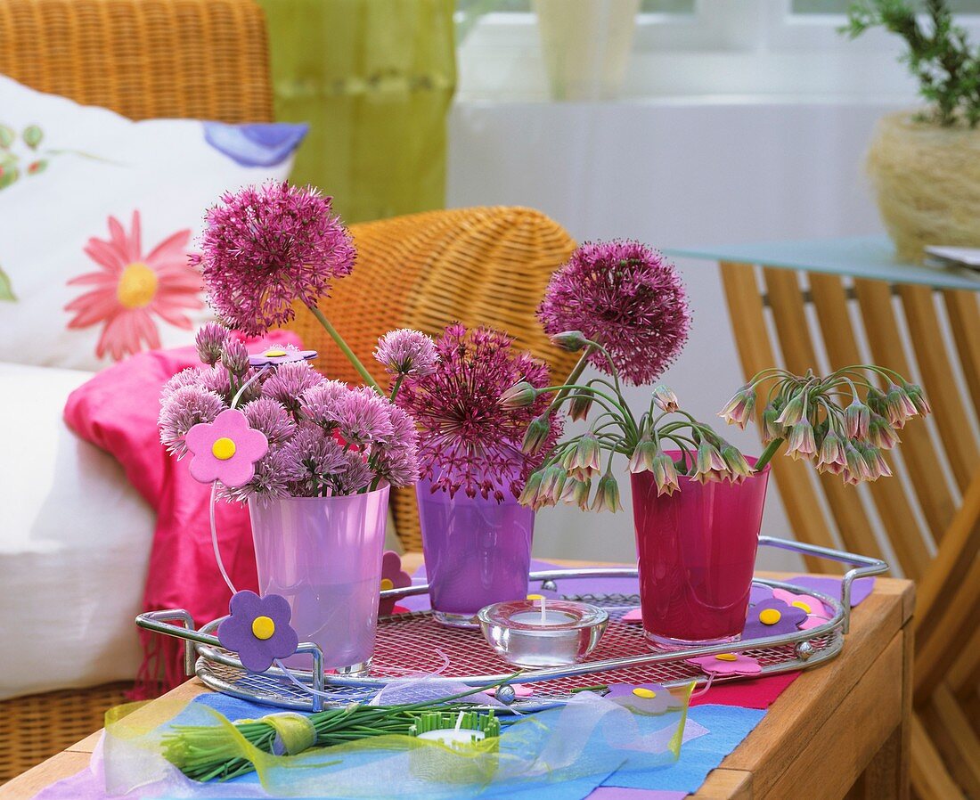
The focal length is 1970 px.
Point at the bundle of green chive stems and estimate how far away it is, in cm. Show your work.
Location: (327, 725)
Endpoints: (166, 758), (512, 675)
Apparent span = sqrt((512 - 166)^2 + (758 - 675)^2) = 356 px
Physical span ≈ 19.1 cm
Distance = focal length * physical span / apparent span = 1970 * 19.1 / 356 = 105.7 cm
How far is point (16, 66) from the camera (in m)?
2.278
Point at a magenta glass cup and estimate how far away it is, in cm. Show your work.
Location: (696, 557)
Endpoints: (684, 647), (706, 485)
Apparent span = sqrt((706 - 684)^2 + (647 - 485)^2) = 163 px
Physical span ≈ 10.0 cm
Distance = focal length * physical span / apparent span = 1970 * 10.0 / 163 = 120.9 cm
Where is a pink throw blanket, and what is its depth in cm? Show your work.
Location: (170, 496)
Endpoints: (138, 355), (183, 679)
Apparent span = sqrt((183 - 138)^2 + (679 - 355)^2) = 327 px
Physical span ≈ 26.0 cm
Distance = focal length * physical span / apparent span = 1970 * 26.0 / 327 = 156.6 cm
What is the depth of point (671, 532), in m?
1.194
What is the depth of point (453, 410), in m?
1.170
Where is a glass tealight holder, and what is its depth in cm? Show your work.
Location: (542, 631)
Endpoints: (480, 628), (605, 631)
Apparent span = sqrt((605 - 480)^2 + (631 - 628)^2) = 125 px
Physical span ≈ 7.5 cm
Distance = focal length * physical span / apparent span = 1970 * 7.5 / 125 = 118.2 cm
